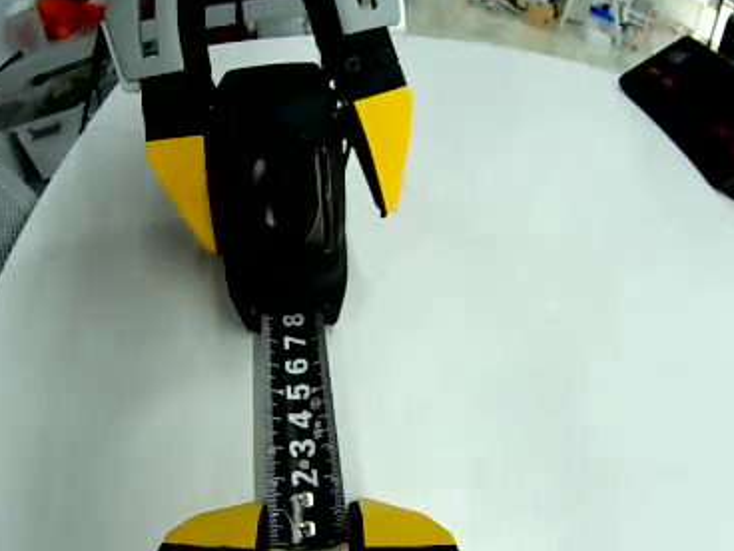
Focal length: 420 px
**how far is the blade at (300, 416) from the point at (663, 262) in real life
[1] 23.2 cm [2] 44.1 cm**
1

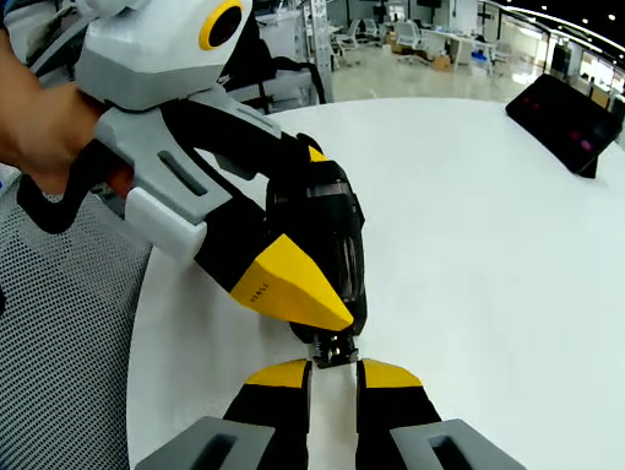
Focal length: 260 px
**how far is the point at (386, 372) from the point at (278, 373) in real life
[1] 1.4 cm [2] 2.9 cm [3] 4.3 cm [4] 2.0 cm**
3

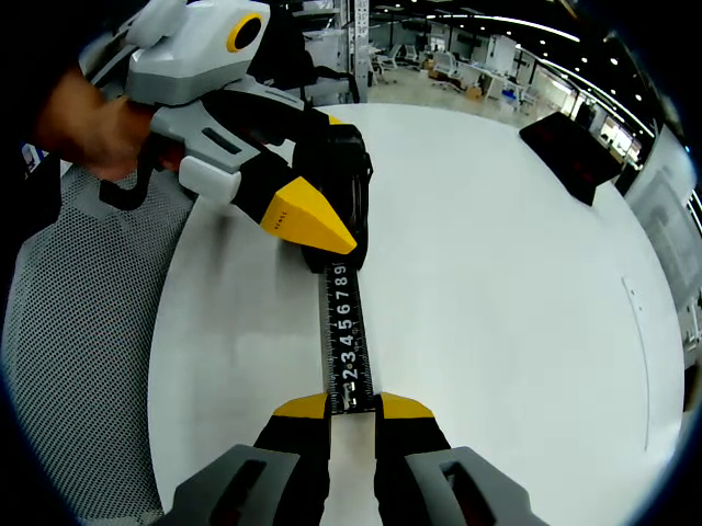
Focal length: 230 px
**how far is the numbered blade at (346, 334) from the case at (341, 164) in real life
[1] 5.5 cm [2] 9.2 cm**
2

